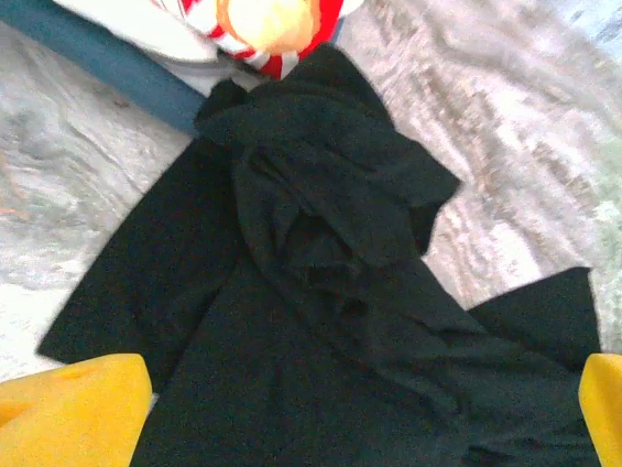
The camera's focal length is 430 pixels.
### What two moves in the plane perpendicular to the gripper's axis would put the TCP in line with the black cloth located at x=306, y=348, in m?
0.036 m left; 0.124 m down

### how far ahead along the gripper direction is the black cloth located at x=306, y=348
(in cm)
about 14.4 cm

